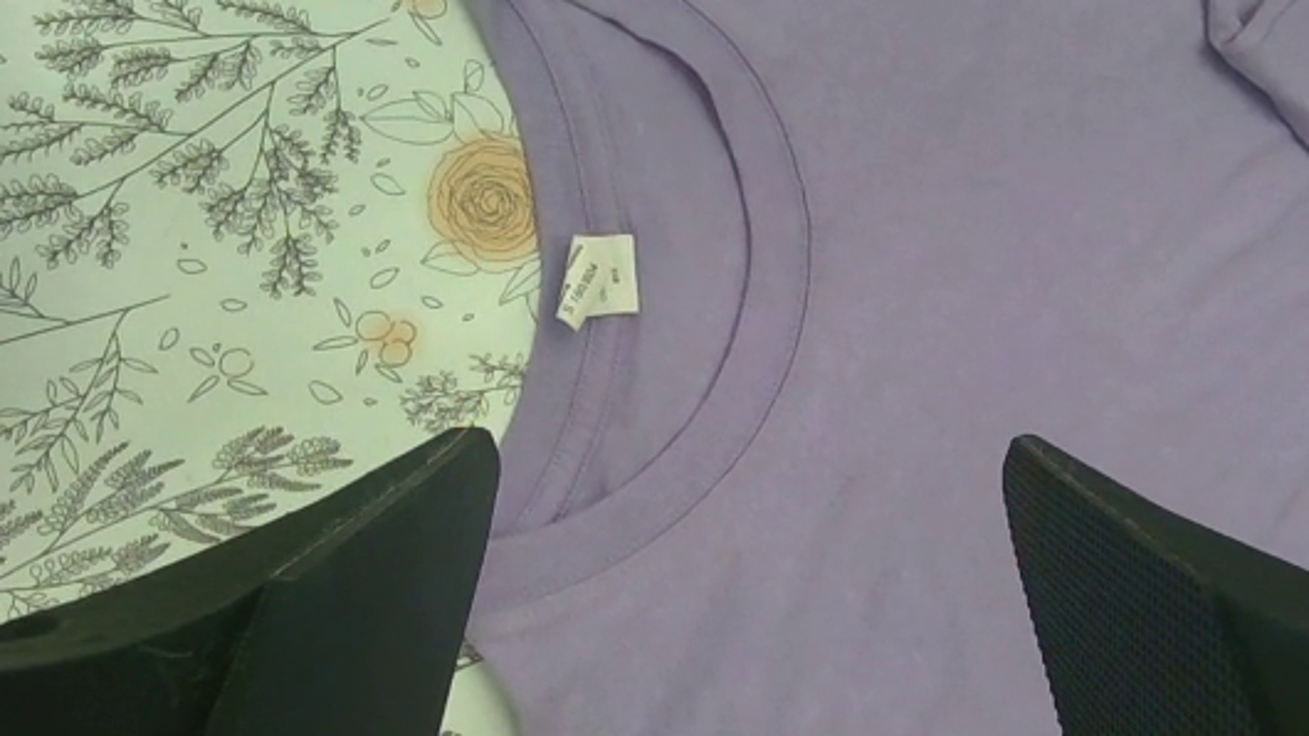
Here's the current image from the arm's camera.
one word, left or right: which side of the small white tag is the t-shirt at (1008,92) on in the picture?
right
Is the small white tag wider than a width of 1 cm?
yes
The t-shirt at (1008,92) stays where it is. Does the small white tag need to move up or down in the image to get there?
up
